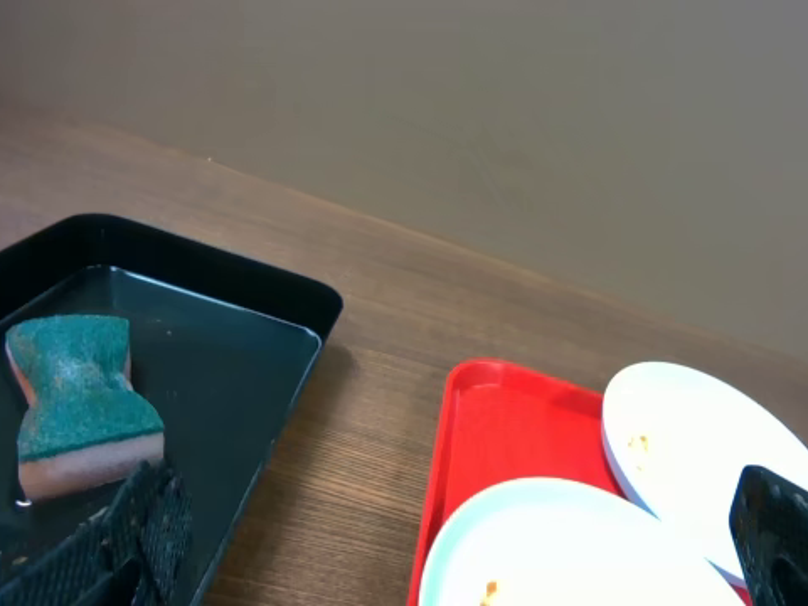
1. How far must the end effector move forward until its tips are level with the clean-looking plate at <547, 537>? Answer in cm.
14.6
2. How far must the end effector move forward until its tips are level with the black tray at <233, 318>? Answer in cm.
26.1
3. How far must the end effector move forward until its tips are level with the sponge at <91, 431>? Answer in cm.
11.7
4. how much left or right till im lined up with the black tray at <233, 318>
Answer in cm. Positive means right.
-15.6
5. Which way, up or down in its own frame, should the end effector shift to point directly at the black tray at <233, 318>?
down
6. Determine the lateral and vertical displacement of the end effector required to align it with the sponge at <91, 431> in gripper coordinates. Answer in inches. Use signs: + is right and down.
-6.3, 3.2
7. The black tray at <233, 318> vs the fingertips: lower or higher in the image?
Higher
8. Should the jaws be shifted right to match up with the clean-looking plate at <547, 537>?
Yes
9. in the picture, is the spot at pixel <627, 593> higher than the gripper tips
No
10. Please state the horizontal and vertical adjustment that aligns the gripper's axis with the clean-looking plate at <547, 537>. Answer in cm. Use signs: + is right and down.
4.9, 17.9
